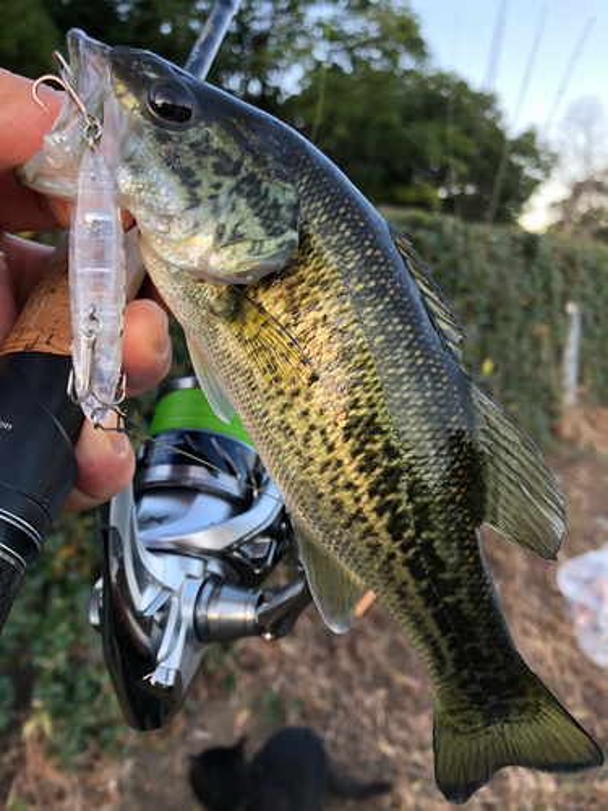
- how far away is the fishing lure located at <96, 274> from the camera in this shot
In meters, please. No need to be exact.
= 0.15
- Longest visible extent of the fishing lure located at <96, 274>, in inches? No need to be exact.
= 4
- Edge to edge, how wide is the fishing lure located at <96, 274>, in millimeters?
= 13
